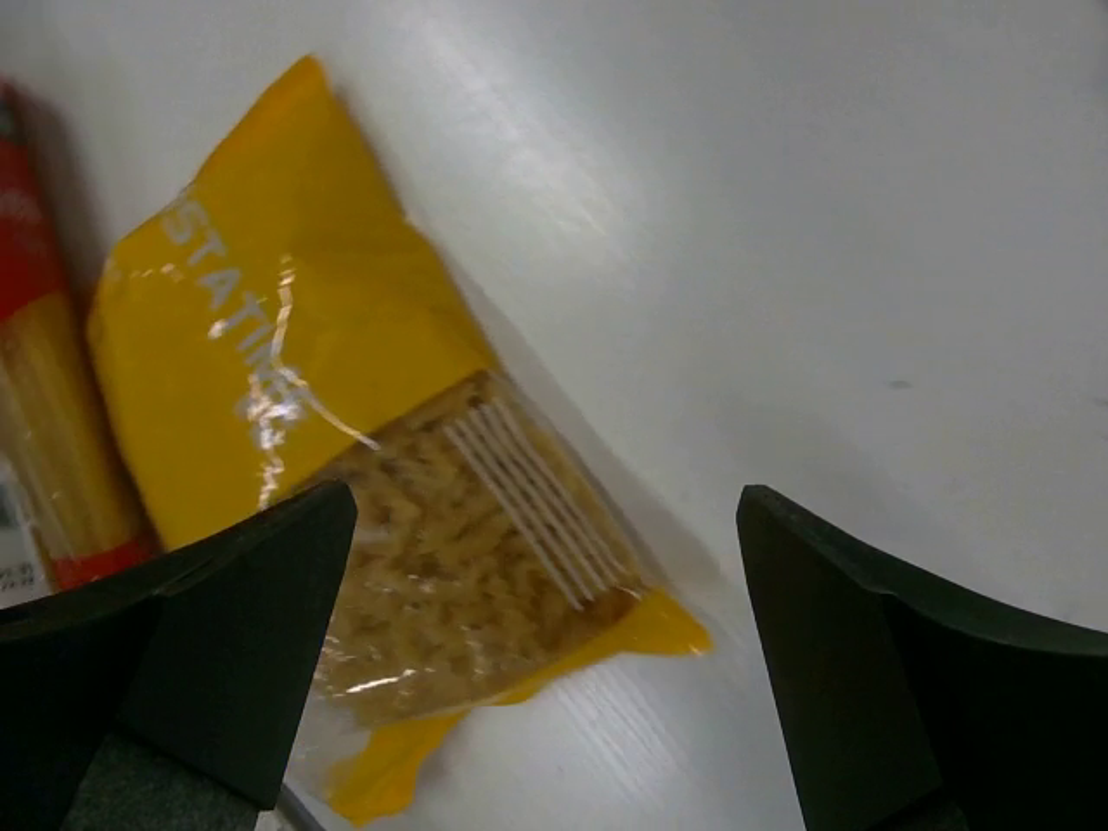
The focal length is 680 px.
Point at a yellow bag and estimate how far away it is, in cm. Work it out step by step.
Position in the image: (286, 341)
Endpoints: (169, 207), (507, 701)
Span in pixels = sqrt((507 - 169)^2 + (701 - 207)^2) = 599 px
Physical span ≈ 23.3 cm
Distance from the camera = focal length * physical span / span in pixels = 680 * 23.3 / 599 = 26.5 cm
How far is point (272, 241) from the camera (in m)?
0.255
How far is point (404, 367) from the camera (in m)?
0.254
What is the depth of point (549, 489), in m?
0.264
